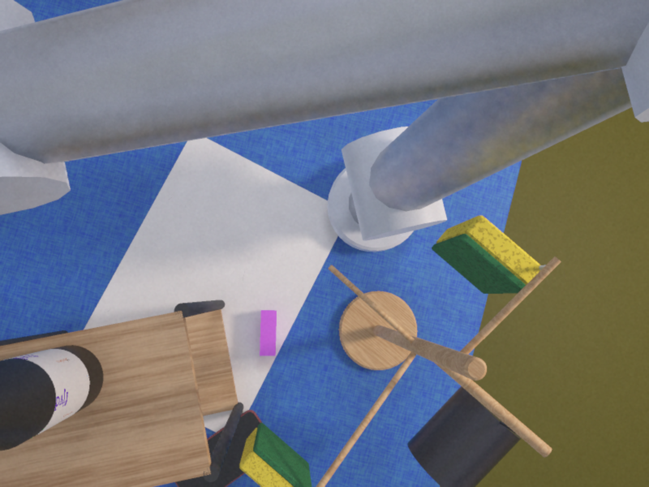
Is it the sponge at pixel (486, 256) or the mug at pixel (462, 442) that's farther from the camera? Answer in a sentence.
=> Between the sponge at pixel (486, 256) and the mug at pixel (462, 442), the object deeper in the scene is the mug.
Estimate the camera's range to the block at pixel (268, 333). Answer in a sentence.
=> The distance between the lens and the block at pixel (268, 333) is 34.2 in.
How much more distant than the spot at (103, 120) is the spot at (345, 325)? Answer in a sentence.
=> How much farther the spot at (345, 325) is than the spot at (103, 120) from the camera: 22.5 in.
